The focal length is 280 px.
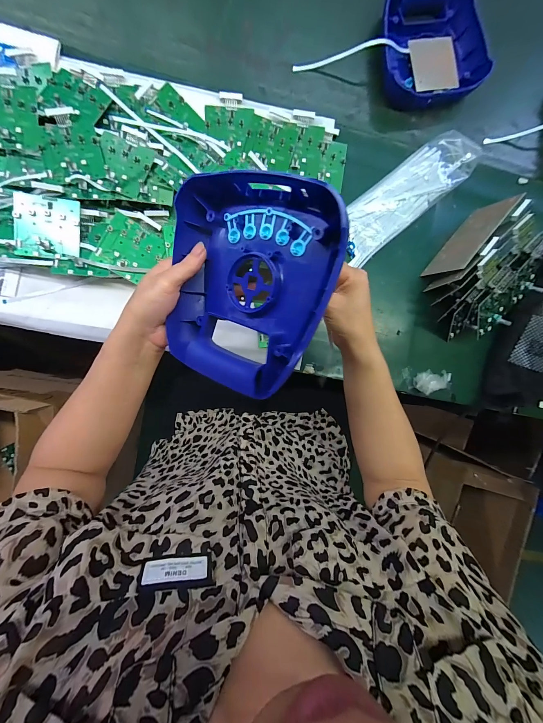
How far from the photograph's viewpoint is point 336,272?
228 mm

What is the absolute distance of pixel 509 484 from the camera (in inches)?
36.66

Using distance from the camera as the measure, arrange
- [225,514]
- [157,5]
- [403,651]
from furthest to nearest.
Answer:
[157,5], [225,514], [403,651]

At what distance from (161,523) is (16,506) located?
119 mm

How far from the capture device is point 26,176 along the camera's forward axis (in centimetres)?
37.0

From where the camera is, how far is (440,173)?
46.6cm

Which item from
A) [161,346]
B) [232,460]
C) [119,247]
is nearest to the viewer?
[161,346]

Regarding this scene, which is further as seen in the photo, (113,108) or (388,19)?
(388,19)

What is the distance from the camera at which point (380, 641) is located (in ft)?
0.561

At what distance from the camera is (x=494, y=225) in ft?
1.379

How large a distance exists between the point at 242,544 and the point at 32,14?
0.763 meters

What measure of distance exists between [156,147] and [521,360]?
2.114 ft

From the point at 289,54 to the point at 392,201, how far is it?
0.304 meters

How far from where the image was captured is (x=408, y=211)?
46.6 centimetres

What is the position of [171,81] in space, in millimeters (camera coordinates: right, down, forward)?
(-148, -414, 416)

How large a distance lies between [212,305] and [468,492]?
3.881 ft

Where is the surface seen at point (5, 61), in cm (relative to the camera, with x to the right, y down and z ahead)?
(-37.3, -42.2, 39.4)

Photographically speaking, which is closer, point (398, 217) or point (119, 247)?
point (119, 247)

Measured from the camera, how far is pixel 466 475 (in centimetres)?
91.9

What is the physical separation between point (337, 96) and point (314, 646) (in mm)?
691

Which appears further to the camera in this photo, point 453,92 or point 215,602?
point 453,92

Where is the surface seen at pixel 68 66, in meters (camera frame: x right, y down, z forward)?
(-0.288, -0.418, 0.398)

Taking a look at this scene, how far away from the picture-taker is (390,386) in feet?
1.066
